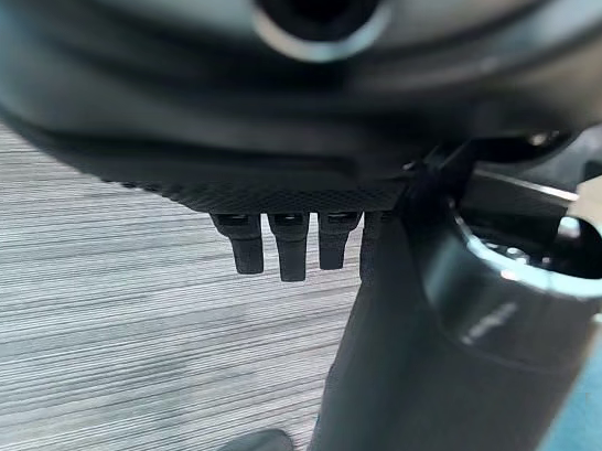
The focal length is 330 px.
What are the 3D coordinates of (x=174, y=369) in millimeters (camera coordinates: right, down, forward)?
(-194, 223, 514)

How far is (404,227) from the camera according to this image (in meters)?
0.07

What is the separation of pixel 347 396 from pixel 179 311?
0.51 metres

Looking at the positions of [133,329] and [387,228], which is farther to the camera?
[133,329]

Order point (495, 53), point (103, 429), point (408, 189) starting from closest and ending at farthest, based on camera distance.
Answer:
1. point (495, 53)
2. point (408, 189)
3. point (103, 429)

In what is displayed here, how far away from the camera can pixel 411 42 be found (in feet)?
0.16

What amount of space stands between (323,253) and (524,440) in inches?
4.42

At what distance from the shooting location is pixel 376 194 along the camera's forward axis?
7.8 centimetres

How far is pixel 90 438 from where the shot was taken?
47.8cm

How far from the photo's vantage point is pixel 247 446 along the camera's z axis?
46.0 cm

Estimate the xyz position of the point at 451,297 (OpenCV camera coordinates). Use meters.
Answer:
(0.028, 0.013, 0.060)

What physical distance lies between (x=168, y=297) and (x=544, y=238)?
21.90 inches

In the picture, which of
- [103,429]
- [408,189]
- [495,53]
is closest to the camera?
[495,53]

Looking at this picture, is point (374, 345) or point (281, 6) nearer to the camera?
point (281, 6)

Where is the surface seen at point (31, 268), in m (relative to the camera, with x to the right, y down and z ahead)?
(-0.411, 0.067, 0.531)

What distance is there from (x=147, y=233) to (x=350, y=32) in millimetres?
580

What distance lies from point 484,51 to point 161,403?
0.59 meters

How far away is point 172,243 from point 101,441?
0.30 m

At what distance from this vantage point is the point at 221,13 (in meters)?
0.05

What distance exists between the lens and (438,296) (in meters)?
0.06

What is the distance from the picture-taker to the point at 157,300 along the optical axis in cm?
53.9

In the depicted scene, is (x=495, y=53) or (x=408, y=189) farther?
(x=408, y=189)

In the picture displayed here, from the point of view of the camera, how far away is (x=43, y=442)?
18.50 inches
